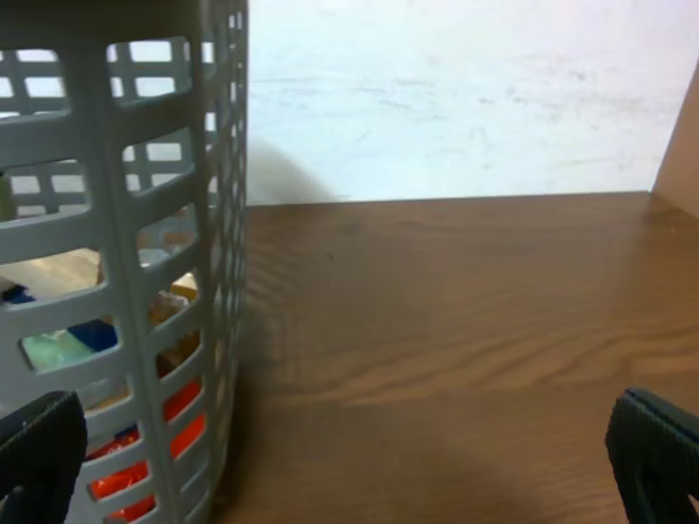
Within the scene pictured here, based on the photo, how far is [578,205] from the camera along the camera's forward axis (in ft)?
2.101

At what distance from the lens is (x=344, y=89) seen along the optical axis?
56.2cm

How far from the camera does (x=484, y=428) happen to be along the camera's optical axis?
312mm

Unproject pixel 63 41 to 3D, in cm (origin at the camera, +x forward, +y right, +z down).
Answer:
(9.2, -5.6, -4.4)

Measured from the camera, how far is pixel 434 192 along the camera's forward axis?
25.58 inches

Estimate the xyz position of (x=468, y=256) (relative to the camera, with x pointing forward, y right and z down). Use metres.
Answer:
(0.512, 0.129, -0.006)

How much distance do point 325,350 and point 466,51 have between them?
399mm

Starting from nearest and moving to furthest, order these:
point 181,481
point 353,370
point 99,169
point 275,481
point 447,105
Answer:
point 99,169
point 181,481
point 275,481
point 353,370
point 447,105

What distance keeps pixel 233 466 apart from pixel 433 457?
122mm

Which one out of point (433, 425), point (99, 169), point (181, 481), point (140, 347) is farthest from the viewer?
point (433, 425)

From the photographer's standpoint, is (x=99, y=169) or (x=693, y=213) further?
(x=693, y=213)

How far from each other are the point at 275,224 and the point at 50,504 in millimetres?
502

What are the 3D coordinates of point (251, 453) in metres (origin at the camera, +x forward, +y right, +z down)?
(0.294, -0.061, 0.119)

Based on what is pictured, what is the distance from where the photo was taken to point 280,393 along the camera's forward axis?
0.337 meters

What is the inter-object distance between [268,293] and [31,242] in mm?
342

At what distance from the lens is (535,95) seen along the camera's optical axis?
59.5cm

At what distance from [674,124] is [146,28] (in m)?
0.737

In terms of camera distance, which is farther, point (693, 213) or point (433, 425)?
point (693, 213)

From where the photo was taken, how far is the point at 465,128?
607mm

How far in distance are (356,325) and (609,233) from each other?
1.176ft

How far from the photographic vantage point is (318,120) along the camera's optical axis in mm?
578

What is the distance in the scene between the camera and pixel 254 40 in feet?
1.714
